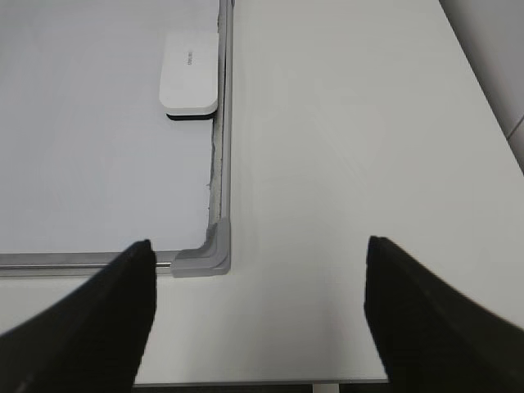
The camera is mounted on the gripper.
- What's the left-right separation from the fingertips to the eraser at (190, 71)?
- left by 7.1 centimetres
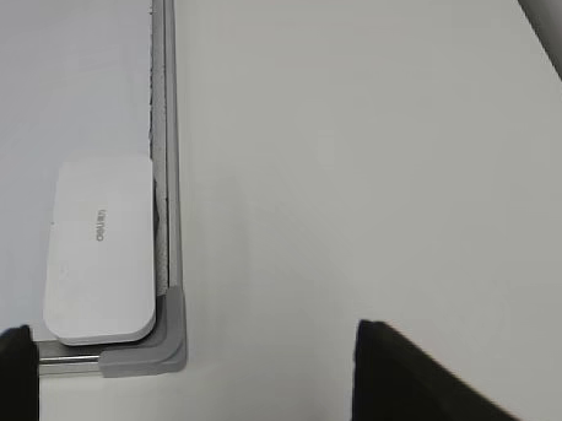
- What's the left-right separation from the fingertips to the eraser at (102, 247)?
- left by 4.9 centimetres
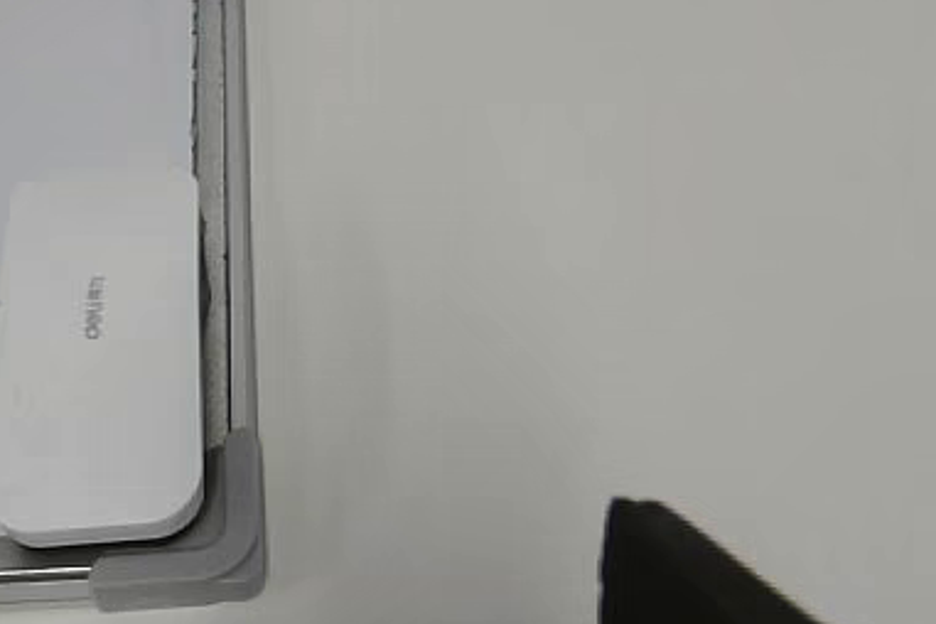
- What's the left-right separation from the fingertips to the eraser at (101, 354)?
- left by 4.8 centimetres
